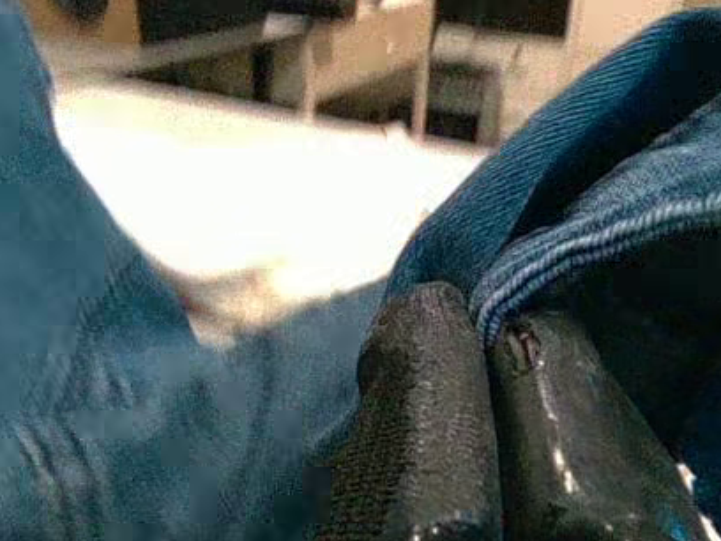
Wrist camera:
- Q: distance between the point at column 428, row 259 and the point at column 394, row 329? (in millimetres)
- 28 mm.
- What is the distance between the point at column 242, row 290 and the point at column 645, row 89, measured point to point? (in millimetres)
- 210 mm.
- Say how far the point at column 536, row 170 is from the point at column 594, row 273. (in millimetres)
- 18 mm.
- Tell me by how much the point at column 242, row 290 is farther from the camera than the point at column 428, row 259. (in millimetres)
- 182 mm.
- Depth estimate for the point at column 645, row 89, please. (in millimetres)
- 98 mm.
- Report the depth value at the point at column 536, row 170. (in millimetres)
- 98 mm.
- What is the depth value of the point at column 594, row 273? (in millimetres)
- 88 mm.
